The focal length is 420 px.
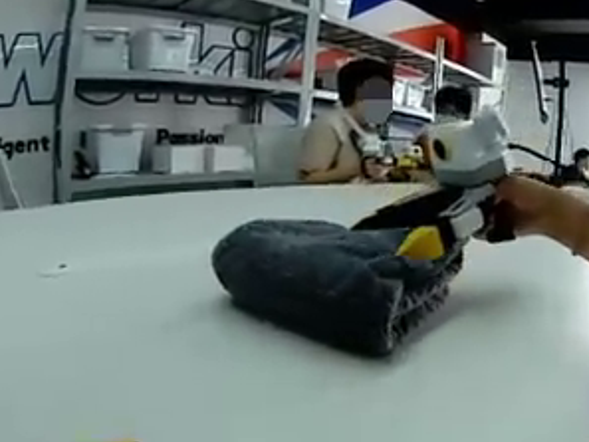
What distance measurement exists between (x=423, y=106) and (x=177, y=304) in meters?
3.92

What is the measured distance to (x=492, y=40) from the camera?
15.509ft

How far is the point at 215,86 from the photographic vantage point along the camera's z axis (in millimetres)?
2527

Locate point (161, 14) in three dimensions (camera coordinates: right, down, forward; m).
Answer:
(-0.987, -1.432, 2.593)

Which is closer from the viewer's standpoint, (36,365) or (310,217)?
(36,365)

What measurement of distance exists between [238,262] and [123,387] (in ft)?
0.47

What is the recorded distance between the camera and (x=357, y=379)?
0.26 meters

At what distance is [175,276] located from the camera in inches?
17.87

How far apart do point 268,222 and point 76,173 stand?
2148mm

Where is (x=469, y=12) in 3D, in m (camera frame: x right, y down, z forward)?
(2.048, -2.700, 4.505)

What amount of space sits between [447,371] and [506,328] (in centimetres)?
10.5

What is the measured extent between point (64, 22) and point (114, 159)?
3.455ft

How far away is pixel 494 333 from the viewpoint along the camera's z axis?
0.32 m

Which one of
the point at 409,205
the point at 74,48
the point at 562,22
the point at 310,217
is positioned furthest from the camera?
the point at 562,22

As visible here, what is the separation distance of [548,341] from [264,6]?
285.8 centimetres

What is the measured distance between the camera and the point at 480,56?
4639 millimetres

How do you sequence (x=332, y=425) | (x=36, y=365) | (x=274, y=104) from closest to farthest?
(x=332, y=425), (x=36, y=365), (x=274, y=104)

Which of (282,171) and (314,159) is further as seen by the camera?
(282,171)

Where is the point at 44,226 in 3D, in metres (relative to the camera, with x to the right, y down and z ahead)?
(-0.484, 0.000, 0.702)

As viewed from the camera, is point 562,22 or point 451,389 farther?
point 562,22

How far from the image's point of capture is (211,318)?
1.140 feet

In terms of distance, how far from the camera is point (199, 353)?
287 mm

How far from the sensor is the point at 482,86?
181.50 inches
